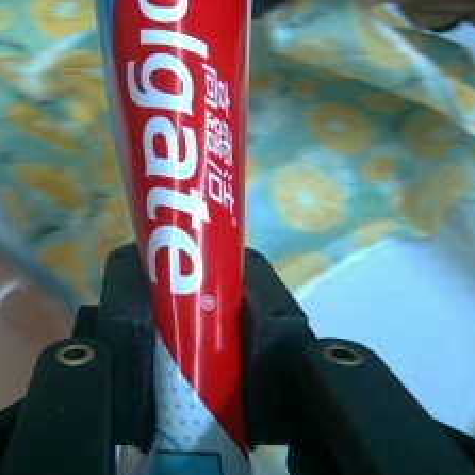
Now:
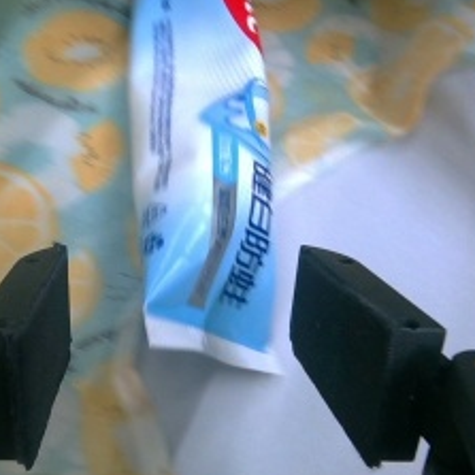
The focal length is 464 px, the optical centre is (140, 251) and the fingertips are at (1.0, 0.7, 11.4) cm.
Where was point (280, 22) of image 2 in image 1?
[345, 147]
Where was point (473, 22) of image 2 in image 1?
[472, 174]
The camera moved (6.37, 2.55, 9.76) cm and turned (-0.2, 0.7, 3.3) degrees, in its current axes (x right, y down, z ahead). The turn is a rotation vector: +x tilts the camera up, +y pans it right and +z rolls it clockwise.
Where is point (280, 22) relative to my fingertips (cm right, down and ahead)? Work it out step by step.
Same point in image 1: (345, 147)
Lens distortion: small
Corrected for the turn = (345, 147) rotated by (0.2, -0.7, -3.3) degrees = (332, 134)
Shift in y = 134 − 22 = 112 px
Pixels from centre = 134 − 251 = -117 px
Depth = (focal length × move down − pixels from centre × move ahead) ÷ shift = (464 × 2.55 − (-117) × 9.76) ÷ 112 = (1183.2 − (-1141.92)) ÷ 112 = 2325.12 ÷ 112 = 20.8 cm
Right of the camera = (x − centre x) × depth ÷ focal length = (280 − 140) × 20.8 ÷ 464 = 6.3 cm
Down from the camera = (y − centre y) × depth ÷ focal length = (22 − 251) × 20.8 ÷ 464 = -10.3 cm
From the fingertips = (right, down, depth) − fingertips = (6.3, -10.3, 20.8) − (1.0, 0.7, 11.4) = (5.3, -11.0, 9.4) cm
Between the fingers? no
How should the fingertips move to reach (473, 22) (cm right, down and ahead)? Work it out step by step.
Same point in image 1: (472, 174)
Lens distortion: small
Corrected for the turn = (472, 174) rotated by (0.2, -0.7, -3.3) degrees = (459, 154)
Shift in y = 154 − 22 = 132 px
Pixels from centre = 154 − 251 = -97 px
Depth = (focal length × move down − pixels from centre × move ahead) ÷ shift = (464 × 2.55 − (-97) × 9.76) ÷ 132 = (1183.2 − (-946.72)) ÷ 132 = 2129.92 ÷ 132 = 16.1 cm
Right of the camera ≈ 11.7 cm
Down from the camera ≈ -8.1 cm
From the fingertips = (right, down, depth) − fingertips = (11.7, -8.1, 16.1) − (1.0, 0.7, 11.4) = (10.7, -8.8, 4.7) cm
Between the fingers? no
